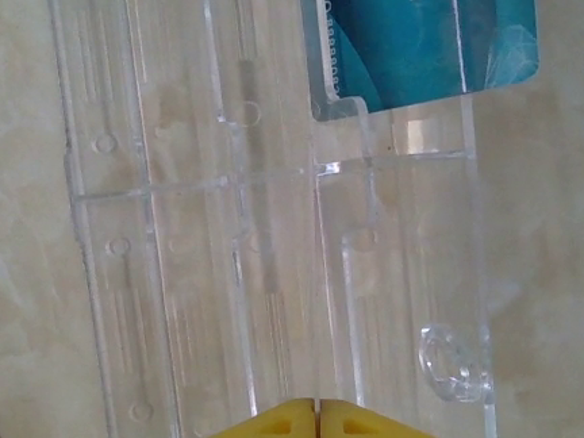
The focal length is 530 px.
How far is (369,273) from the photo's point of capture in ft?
0.665

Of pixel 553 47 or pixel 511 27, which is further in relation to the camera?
pixel 553 47

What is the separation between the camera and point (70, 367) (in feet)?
0.631

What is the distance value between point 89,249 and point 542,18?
0.196 metres

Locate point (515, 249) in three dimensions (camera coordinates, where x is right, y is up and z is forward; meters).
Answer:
(0.092, -0.012, 0.214)

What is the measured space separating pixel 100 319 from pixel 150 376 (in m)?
0.028

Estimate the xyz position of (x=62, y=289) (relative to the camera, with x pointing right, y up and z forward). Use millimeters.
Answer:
(-81, -25, 191)

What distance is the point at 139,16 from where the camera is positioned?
0.623ft

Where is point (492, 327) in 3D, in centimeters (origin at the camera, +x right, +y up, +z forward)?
(8.2, -4.5, 21.4)

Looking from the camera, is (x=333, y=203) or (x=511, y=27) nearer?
(x=511, y=27)

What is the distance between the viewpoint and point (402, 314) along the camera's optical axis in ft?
0.667

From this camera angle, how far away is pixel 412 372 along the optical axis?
20.4 centimetres

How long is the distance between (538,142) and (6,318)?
21.3 centimetres

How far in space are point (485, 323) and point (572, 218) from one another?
0.058m

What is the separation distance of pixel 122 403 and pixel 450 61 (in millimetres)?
164

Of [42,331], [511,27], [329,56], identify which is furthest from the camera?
[42,331]

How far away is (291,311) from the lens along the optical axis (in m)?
0.202

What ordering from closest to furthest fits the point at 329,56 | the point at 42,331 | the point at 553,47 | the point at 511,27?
the point at 511,27
the point at 329,56
the point at 42,331
the point at 553,47

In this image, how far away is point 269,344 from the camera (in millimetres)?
201

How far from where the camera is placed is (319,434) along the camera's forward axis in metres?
0.076

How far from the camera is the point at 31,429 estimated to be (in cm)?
19.1

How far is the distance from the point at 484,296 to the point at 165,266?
126 mm

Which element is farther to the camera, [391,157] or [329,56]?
[391,157]
